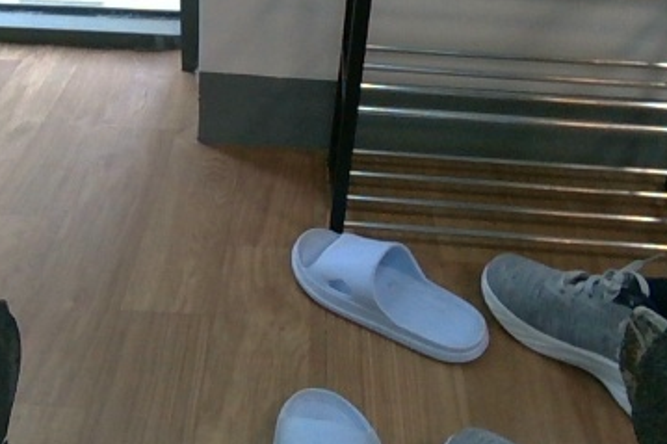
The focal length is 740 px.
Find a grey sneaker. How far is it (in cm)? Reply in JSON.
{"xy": [567, 314], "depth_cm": 74.6}
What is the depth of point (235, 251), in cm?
89.2
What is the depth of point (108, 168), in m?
1.058
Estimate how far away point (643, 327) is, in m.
0.094
